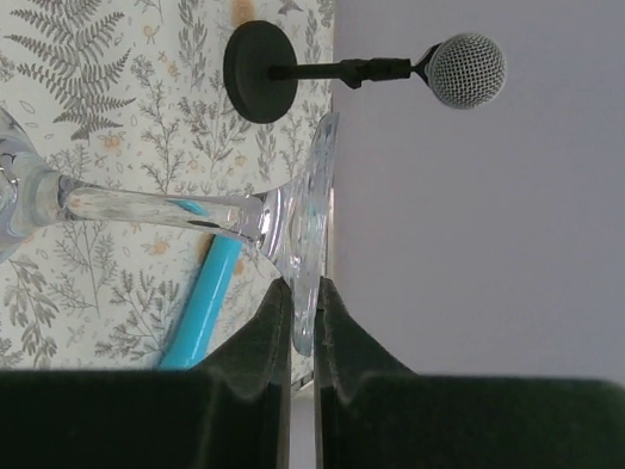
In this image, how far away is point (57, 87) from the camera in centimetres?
37.1

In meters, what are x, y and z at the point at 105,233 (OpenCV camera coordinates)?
(-0.189, -0.001, 0.425)

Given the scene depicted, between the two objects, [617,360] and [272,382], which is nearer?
[272,382]

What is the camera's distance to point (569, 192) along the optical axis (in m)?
0.542

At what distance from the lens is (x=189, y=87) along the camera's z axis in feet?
1.548

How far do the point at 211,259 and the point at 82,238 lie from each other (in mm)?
142

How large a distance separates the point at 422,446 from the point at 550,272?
2.001 ft

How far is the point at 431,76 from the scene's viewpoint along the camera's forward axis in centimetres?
32.2

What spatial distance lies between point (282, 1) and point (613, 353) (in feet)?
1.868

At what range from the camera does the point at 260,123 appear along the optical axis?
0.548 m

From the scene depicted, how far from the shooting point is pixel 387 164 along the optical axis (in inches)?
26.58

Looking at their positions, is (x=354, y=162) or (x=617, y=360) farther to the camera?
(x=354, y=162)

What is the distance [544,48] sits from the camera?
52.9 cm

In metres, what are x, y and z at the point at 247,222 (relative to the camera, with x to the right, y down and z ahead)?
(-0.018, -0.003, 0.133)

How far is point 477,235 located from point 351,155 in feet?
0.717

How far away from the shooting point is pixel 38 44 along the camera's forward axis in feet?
1.159

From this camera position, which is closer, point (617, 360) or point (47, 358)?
point (47, 358)

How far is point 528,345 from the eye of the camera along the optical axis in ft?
1.967

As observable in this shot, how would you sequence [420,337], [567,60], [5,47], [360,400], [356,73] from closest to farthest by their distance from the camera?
[360,400] → [5,47] → [356,73] → [567,60] → [420,337]

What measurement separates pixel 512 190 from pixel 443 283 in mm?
159

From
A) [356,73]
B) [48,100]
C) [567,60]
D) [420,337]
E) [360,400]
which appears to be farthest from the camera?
[420,337]

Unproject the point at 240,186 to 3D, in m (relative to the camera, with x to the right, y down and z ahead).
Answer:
(-0.086, -0.057, 0.555)
